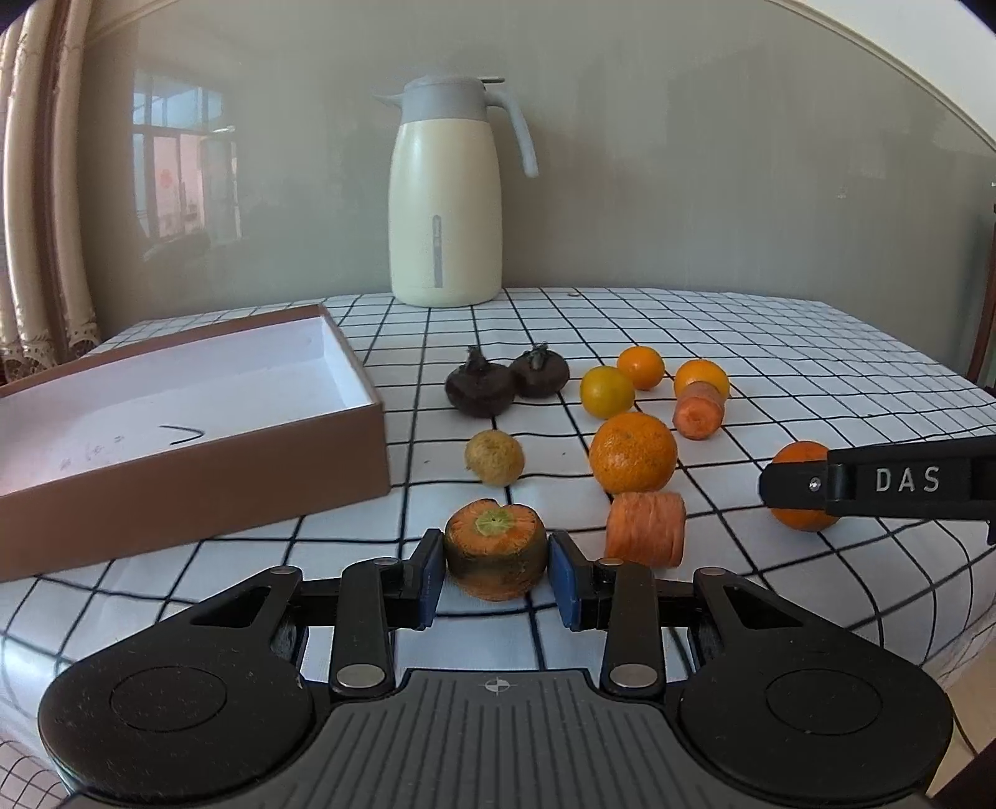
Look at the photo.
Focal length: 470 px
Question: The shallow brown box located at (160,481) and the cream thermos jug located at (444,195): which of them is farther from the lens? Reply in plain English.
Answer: the cream thermos jug

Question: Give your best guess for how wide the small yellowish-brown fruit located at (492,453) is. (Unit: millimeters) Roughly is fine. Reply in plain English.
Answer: Roughly 27 mm.

